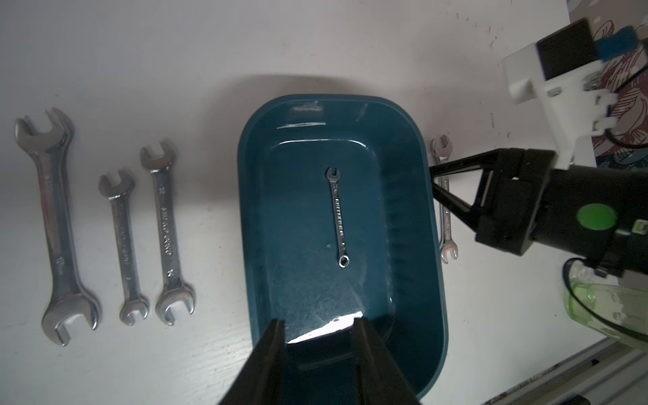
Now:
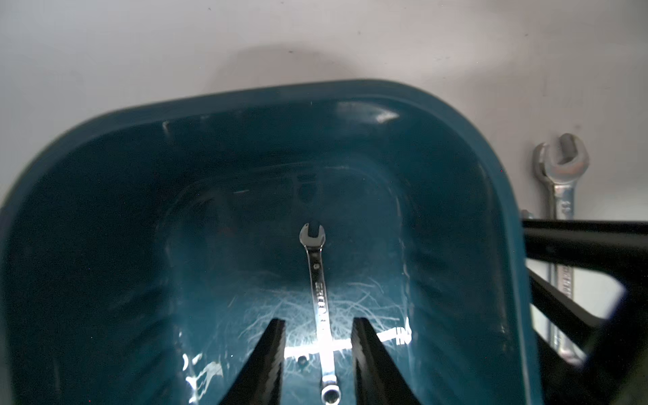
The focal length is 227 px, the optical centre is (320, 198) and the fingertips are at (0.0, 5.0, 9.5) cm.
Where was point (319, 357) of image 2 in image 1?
[337, 241]
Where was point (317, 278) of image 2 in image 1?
[336, 197]
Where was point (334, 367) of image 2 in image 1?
[345, 245]
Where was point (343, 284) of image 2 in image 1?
[348, 202]
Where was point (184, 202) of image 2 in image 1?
[269, 150]
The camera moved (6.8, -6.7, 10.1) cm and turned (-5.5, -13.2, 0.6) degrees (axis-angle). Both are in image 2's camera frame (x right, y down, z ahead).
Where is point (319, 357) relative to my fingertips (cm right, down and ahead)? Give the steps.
In image 1: (337, 241)
Lens distortion: small
Without the rotation = (337, 241) rotated by (5.5, 13.2, -0.6) degrees = (391, 220)
Disparity in y = 220 − 357 = -137 px
Pixels from centre = 220 − 198 = 22 px
Depth = (focal length × move down − pixels from centre × move ahead) ÷ disparity = (227 × (-6.7) − 22 × 10.1) ÷ (-137) = (-1520.9 − 222.2) ÷ (-137) = -1743.1 ÷ (-137) = 12.7 cm
Right of the camera ≈ -0.1 cm
Down from the camera ≈ 8.4 cm
Offset = (right, down, depth) − fingertips = (-0.1, 8.4, 12.7) − (0.0, 5.0, 9.5) = (-0.1, 3.4, 3.2) cm
Between the fingers? no
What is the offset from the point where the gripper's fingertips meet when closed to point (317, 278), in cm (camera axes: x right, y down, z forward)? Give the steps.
In image 1: (336, 197)
Lens distortion: small
Without the rotation = (336, 197) rotated by (5.5, 13.2, -0.6) degrees = (391, 174)
Disparity in y = 174 − 278 = -104 px
Pixels from centre = 174 − 198 = -24 px
Depth = (focal length × move down − pixels from centre × move ahead) ÷ disparity = (227 × (-6.7) − (-24) × 10.1) ÷ (-104) = (-1520.9 − (-242.4)) ÷ (-104) = -1278.5 ÷ (-104) = 12.3 cm
Right of the camera ≈ -0.2 cm
Down from the camera ≈ 4.1 cm
Offset = (right, down, depth) − fingertips = (-0.2, 4.1, 12.3) − (0.0, 5.0, 9.5) = (-0.2, -0.9, 2.8) cm
Between the fingers? no
